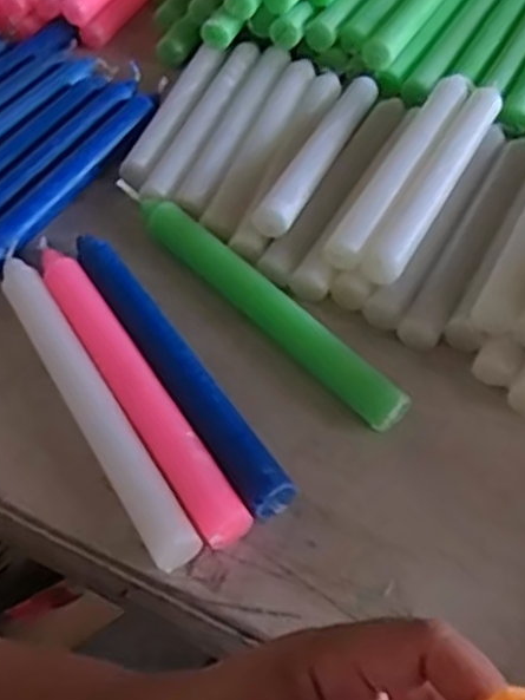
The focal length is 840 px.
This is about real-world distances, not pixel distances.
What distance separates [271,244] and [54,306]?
131 millimetres

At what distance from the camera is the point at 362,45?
61.1cm

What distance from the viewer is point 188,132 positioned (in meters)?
0.56

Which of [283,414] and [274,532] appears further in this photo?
[283,414]

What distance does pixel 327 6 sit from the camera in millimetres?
627

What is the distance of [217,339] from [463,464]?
0.14 m

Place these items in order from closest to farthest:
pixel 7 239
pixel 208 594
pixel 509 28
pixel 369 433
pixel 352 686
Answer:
pixel 352 686 < pixel 208 594 < pixel 369 433 < pixel 7 239 < pixel 509 28

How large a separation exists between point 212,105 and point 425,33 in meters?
0.18

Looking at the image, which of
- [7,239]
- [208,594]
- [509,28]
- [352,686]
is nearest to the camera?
[352,686]

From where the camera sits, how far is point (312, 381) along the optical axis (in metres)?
0.45

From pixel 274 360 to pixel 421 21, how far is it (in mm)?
340

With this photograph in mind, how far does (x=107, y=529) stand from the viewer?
396 mm

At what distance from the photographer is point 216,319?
47.7 centimetres

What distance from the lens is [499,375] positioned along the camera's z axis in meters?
0.45

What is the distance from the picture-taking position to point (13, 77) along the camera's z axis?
592 mm

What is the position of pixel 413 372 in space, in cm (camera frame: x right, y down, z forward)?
(8.2, 1.2, 46.2)

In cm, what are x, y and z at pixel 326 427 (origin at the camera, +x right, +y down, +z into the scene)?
(3.3, 4.0, 43.7)

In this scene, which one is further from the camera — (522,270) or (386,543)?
(522,270)

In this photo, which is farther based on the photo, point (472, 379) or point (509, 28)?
point (509, 28)

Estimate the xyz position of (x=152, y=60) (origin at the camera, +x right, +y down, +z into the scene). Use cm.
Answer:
(-8.3, -21.8, 62.1)

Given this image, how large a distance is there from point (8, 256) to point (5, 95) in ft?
0.54

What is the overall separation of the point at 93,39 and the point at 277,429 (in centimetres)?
38.5

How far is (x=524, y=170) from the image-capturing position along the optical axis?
0.56m
